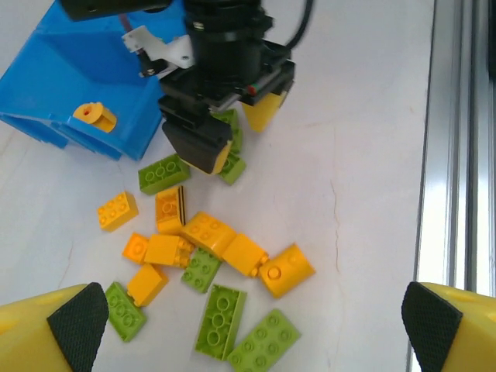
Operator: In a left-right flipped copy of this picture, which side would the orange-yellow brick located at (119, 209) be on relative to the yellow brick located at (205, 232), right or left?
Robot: right
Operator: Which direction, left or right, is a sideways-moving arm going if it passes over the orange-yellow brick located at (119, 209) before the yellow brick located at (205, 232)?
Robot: right
